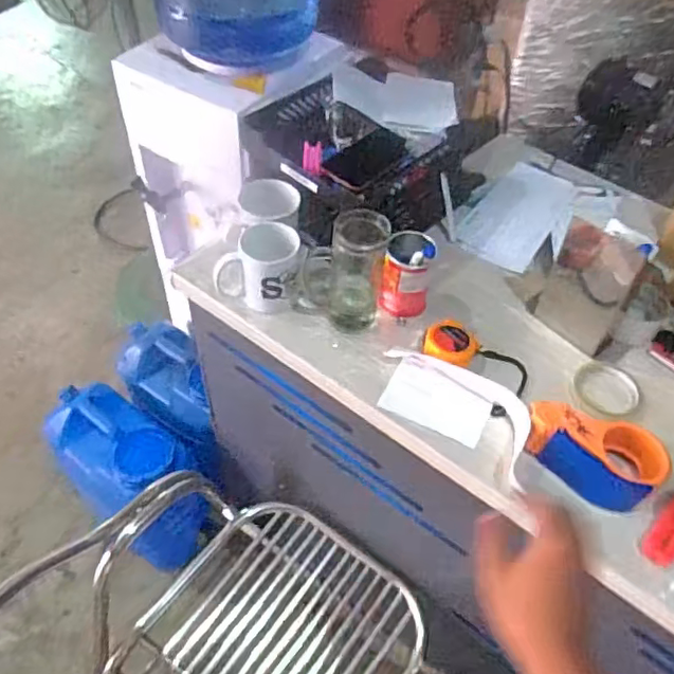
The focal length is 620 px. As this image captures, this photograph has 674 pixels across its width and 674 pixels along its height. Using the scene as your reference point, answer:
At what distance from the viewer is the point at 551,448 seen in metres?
0.714

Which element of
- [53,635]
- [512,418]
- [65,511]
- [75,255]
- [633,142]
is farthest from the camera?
[75,255]

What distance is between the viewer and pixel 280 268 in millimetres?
831

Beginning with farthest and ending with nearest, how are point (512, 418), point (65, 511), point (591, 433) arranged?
point (65, 511), point (512, 418), point (591, 433)

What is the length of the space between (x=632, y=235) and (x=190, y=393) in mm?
931

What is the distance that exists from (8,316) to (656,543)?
1.995 m

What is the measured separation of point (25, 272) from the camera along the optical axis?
7.146ft

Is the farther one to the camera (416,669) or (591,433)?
(416,669)

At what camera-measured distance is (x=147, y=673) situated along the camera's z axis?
0.999 meters

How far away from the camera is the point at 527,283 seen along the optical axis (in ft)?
3.140

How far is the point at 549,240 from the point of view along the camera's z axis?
98.4 cm

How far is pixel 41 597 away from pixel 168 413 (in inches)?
22.07

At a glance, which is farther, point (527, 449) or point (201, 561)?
point (201, 561)

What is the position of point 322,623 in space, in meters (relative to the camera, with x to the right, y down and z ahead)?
(-0.026, 0.509, 1.087)

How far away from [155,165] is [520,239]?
2.358 ft

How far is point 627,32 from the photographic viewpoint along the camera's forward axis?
2.050 m

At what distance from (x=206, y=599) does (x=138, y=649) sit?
133mm

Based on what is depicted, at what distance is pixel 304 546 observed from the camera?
3.762 ft

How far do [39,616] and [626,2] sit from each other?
2442 mm

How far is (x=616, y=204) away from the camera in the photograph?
105.1 centimetres

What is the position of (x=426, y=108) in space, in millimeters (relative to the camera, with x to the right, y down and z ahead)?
(147, -371, 1020)

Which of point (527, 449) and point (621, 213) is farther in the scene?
point (621, 213)

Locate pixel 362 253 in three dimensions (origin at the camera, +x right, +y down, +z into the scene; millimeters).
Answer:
(32, -103, 772)
